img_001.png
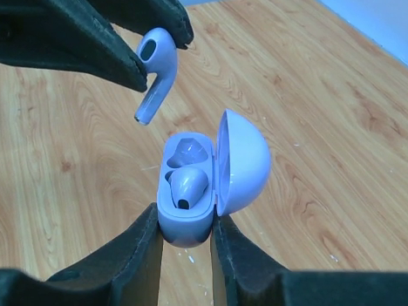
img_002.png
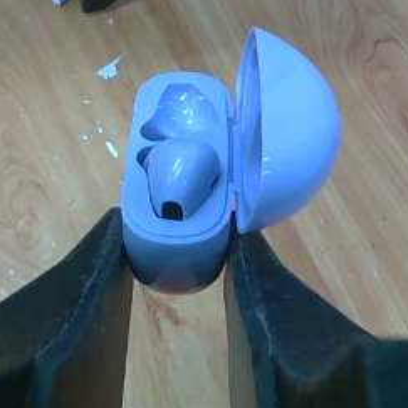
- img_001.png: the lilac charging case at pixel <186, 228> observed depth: 11 cm
